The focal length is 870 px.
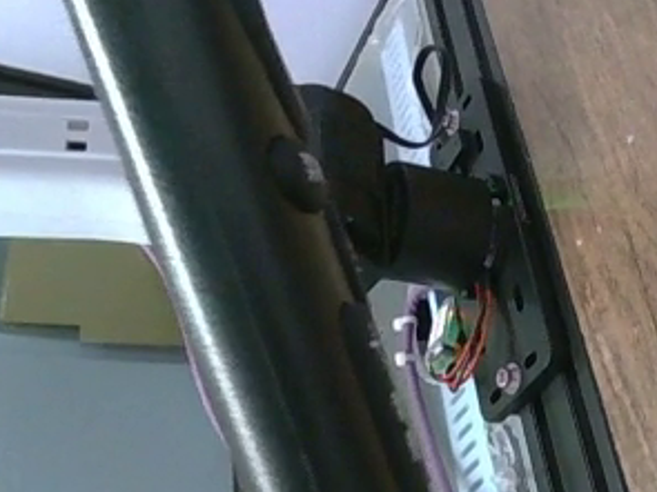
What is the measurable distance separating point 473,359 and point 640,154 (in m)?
0.139

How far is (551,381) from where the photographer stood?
1.315ft

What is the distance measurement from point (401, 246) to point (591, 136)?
0.107 metres

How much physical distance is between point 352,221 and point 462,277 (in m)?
0.076

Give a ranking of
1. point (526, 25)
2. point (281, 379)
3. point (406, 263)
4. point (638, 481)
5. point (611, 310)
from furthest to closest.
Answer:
1. point (526, 25)
2. point (406, 263)
3. point (611, 310)
4. point (638, 481)
5. point (281, 379)

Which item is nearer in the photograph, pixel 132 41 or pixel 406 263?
pixel 132 41

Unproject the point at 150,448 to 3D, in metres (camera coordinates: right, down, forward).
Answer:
(-0.647, 0.750, 3.297)

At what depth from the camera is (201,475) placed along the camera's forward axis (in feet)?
10.845

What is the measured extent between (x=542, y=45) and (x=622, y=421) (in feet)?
0.706

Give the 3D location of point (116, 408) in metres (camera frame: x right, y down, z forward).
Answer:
(-0.770, 0.604, 3.330)

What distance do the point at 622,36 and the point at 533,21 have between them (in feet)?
0.289

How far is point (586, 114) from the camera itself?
0.413 metres

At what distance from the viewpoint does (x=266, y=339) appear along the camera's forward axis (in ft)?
0.210

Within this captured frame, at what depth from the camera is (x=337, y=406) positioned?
0.211ft

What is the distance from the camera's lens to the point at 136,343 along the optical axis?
3.441 meters

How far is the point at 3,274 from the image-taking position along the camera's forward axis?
3.456 m

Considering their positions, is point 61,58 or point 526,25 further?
point 61,58

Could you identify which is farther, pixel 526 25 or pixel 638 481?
pixel 526 25

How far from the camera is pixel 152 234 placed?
0.223 ft

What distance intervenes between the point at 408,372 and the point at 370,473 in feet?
1.576

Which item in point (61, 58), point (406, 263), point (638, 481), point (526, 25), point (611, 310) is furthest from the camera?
point (61, 58)

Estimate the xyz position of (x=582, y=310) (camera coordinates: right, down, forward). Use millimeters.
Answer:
(118, 30, 391)

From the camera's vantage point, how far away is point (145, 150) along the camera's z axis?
0.066m
